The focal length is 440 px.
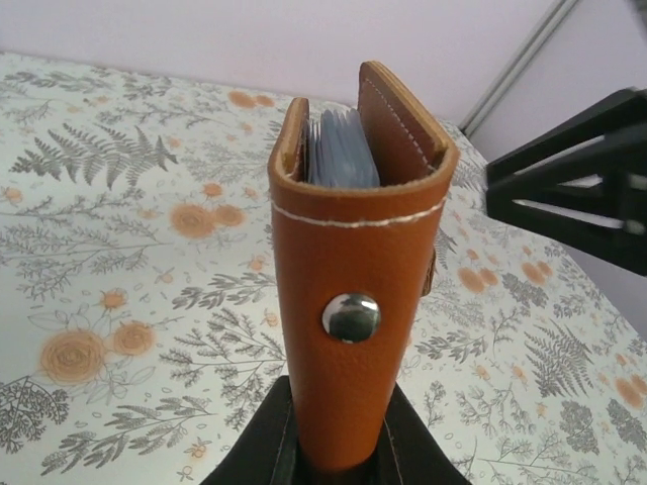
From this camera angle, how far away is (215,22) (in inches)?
22.33

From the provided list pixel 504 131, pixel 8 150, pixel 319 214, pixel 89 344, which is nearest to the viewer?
pixel 319 214

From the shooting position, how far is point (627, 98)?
20.4cm

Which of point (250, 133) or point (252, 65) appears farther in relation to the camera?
point (252, 65)

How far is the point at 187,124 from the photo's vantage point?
1.774 ft

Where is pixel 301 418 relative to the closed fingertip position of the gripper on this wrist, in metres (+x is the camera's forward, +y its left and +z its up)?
(-0.030, 0.006, 0.008)

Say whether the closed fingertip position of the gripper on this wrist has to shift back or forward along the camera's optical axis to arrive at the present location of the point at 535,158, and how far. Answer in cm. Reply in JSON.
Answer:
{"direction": "forward", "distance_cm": 12.9}

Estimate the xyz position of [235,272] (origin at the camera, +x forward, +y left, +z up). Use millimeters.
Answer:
(422, 85, -29)

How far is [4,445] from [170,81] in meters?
0.468

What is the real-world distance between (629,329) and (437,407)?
1.483 ft

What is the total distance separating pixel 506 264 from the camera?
645 mm

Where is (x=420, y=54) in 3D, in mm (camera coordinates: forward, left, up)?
(756, -168, 328)

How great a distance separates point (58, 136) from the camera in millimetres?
439

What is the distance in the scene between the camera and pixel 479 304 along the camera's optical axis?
55.2 centimetres

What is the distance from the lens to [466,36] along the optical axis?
2.523ft

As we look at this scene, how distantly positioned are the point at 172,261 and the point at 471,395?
1.066 ft

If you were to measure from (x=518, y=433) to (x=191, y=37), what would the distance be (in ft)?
1.985

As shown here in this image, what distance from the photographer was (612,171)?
0.593 ft

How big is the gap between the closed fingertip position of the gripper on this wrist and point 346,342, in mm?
48

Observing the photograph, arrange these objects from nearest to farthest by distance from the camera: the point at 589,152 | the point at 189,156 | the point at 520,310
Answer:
the point at 589,152 < the point at 189,156 < the point at 520,310

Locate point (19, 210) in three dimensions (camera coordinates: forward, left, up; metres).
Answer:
(0.367, 0.255, 0.027)

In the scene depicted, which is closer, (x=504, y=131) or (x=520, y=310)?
(x=520, y=310)

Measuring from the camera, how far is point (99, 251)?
37.5 centimetres

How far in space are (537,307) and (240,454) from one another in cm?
62.8

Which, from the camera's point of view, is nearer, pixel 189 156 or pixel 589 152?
pixel 589 152

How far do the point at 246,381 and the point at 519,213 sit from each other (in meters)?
0.247

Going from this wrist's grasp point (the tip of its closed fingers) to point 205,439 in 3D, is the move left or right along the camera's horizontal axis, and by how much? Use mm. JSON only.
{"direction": "left", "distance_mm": 87}
